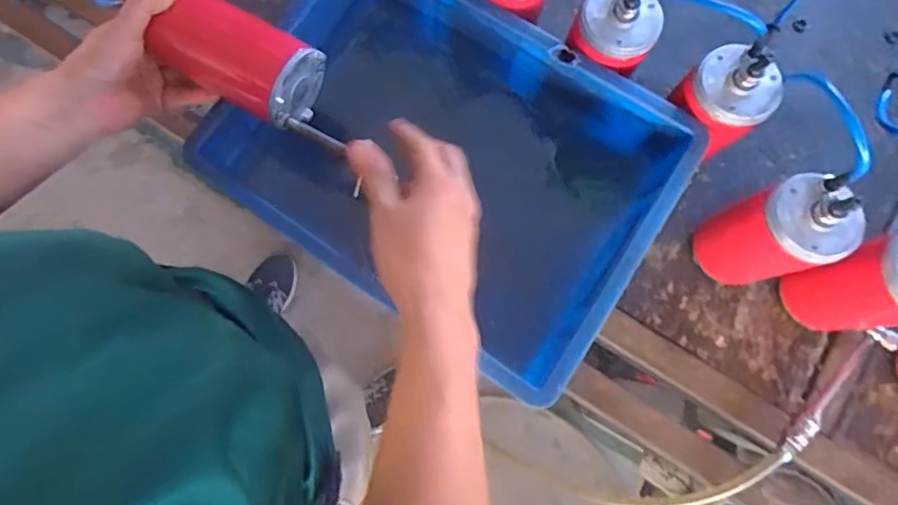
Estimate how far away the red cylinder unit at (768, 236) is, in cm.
57.8
